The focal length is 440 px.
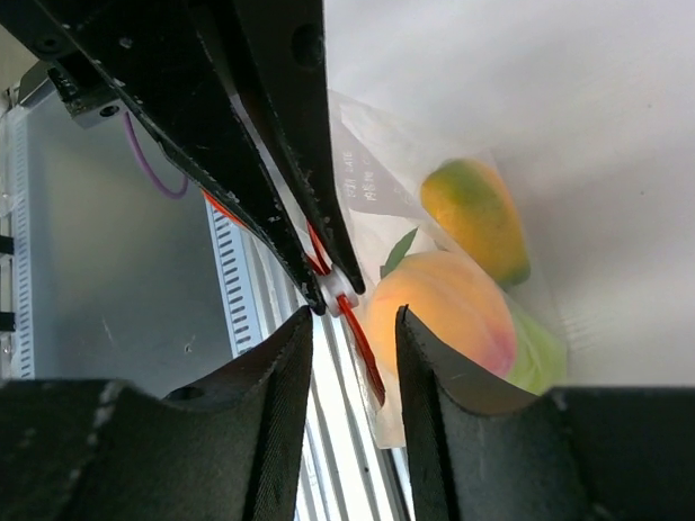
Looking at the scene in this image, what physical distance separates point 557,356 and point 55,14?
1.110 ft

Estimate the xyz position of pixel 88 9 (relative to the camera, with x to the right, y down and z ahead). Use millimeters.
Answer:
(-46, -44, 78)

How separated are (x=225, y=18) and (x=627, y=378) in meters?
0.34

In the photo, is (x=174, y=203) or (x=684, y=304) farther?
(x=174, y=203)

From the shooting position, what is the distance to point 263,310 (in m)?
0.45

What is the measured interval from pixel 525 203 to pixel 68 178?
1.918 feet

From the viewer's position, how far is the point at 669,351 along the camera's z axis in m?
0.30

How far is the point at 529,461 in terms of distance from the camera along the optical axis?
38mm

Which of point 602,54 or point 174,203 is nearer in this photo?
point 602,54

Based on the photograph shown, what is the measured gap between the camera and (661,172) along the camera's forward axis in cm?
31.8

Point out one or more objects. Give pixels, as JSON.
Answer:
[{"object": "zipper strip", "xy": [367, 347]}]

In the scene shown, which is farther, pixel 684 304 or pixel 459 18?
pixel 459 18

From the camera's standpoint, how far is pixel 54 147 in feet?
2.04

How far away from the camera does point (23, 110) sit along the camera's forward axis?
65.8 cm

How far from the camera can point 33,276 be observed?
0.60 m

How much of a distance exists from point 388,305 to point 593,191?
0.681 feet

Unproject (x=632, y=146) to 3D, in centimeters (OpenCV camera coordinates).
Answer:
(21.7, -8.7, 32.9)

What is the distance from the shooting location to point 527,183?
35.9 cm
